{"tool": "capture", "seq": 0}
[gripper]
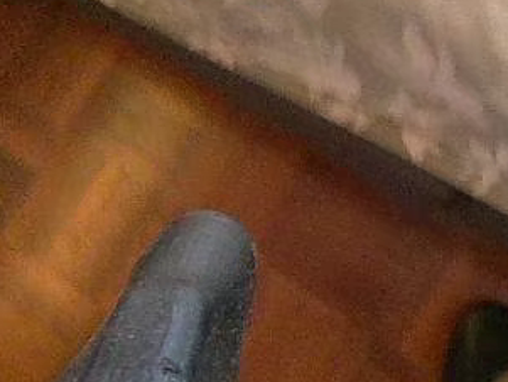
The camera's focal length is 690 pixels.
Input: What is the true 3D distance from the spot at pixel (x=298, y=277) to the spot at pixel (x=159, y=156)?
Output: about 7.5 inches
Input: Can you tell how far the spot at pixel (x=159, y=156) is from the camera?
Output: about 28.5 inches
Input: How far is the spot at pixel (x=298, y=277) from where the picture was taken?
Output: about 27.1 inches
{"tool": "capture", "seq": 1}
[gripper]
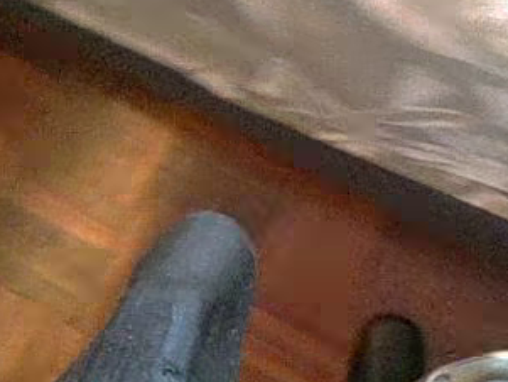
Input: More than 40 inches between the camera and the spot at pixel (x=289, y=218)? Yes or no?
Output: no
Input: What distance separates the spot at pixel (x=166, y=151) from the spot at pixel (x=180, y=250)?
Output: about 25.5 inches
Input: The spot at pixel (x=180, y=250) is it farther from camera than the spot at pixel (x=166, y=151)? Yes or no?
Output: no
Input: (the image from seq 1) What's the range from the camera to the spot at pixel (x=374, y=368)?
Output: about 25.8 inches
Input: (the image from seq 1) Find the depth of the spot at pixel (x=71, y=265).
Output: about 28.6 inches
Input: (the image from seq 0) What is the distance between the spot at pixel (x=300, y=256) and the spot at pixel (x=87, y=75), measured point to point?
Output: about 11.5 inches
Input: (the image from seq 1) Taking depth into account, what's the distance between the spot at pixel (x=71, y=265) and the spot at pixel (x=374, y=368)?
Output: about 12.8 inches
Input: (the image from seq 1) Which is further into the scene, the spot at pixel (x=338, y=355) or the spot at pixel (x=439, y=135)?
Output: the spot at pixel (x=338, y=355)
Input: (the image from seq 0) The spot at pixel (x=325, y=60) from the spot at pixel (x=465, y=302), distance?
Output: about 14.6 inches
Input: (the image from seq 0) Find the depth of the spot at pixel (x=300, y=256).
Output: about 27.2 inches
